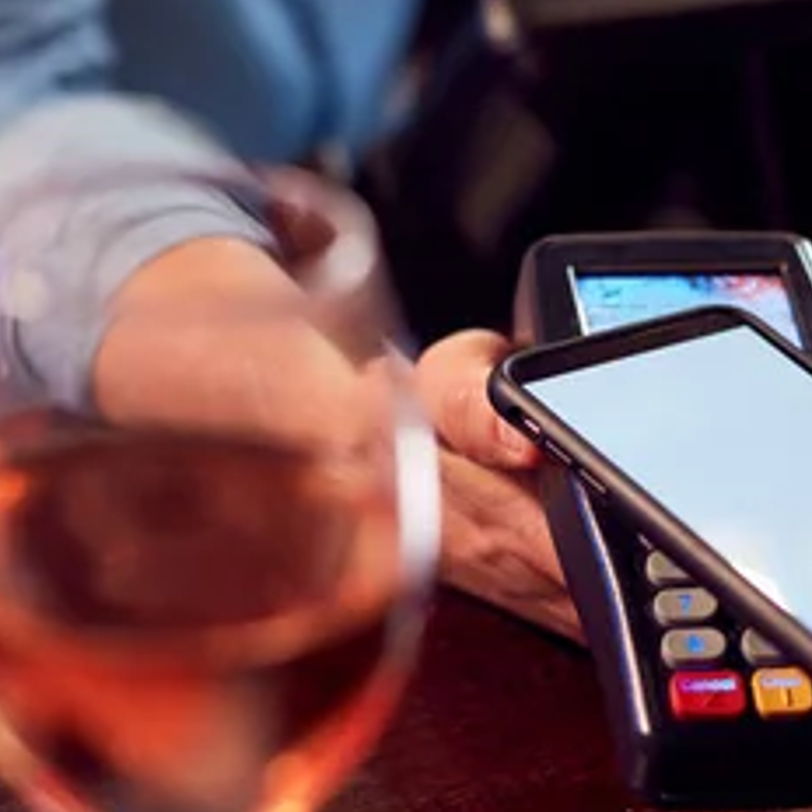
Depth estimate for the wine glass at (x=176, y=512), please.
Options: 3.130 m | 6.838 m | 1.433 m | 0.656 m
0.656 m
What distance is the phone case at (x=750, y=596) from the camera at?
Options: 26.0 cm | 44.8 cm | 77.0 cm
77.0 cm
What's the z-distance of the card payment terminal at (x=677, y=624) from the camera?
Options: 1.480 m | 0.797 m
0.797 m
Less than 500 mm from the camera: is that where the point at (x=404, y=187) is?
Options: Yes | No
No
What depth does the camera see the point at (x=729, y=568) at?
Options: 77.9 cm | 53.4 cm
77.9 cm
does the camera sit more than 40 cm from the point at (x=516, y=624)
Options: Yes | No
Yes
